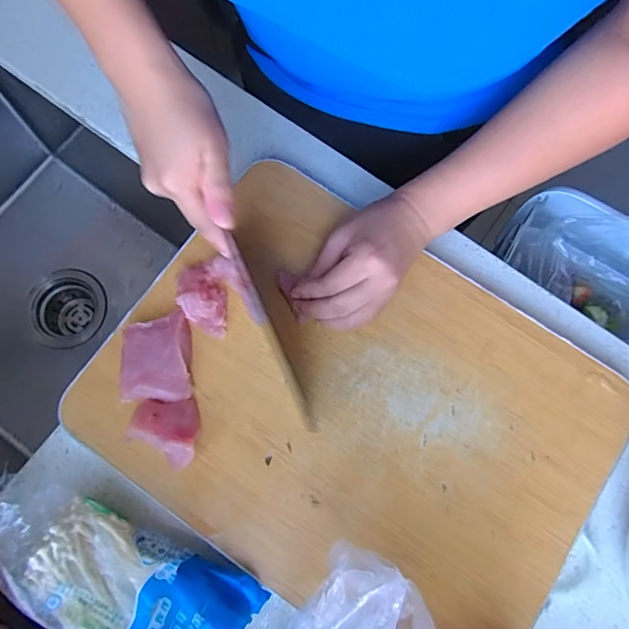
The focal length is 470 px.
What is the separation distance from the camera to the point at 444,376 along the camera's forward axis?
1.280ft

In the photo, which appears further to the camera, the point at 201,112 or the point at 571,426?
the point at 571,426

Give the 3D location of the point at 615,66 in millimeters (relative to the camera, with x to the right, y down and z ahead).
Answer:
(192, -159, 302)

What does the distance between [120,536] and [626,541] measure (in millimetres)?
383

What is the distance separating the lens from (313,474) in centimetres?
36.9

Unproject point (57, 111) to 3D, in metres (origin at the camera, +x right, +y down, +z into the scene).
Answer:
(-0.360, -0.285, 0.651)

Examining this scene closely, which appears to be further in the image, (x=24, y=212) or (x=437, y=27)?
(x=24, y=212)

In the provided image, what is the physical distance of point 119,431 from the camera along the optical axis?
1.227 ft

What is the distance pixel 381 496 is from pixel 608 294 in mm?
424

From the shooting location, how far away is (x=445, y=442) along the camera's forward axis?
378 millimetres

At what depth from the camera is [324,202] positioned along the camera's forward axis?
1.373ft

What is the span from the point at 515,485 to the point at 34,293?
0.62m

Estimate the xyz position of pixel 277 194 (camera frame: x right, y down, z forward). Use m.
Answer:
(-0.034, -0.109, 0.424)

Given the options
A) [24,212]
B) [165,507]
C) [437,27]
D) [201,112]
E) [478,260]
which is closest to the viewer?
[437,27]

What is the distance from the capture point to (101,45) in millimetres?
292

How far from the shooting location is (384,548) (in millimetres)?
354

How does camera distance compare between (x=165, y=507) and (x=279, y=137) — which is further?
(x=279, y=137)

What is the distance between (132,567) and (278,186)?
324mm

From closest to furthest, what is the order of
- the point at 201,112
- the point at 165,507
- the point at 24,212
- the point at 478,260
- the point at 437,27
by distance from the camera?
the point at 437,27 < the point at 201,112 < the point at 165,507 < the point at 478,260 < the point at 24,212

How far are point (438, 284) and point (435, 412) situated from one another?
109 millimetres

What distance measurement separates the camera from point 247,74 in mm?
498

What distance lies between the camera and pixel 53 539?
1.086 ft

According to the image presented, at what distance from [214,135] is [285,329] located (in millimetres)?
164
